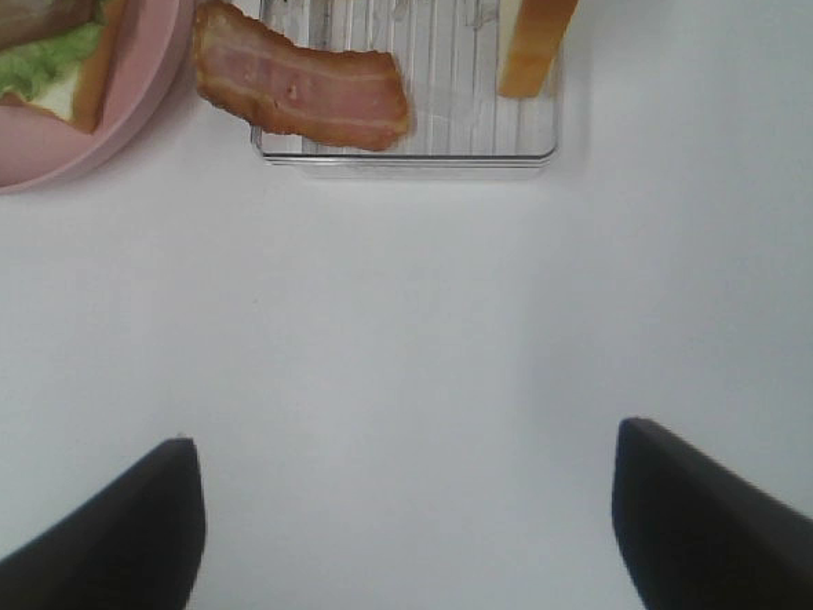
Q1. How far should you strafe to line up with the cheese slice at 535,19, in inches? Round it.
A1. 2in right.

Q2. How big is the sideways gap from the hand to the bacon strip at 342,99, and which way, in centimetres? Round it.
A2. 2cm left.

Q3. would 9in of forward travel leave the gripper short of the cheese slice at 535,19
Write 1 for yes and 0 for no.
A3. 0

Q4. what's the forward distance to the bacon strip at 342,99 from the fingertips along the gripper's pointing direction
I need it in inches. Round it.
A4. Around 9in.

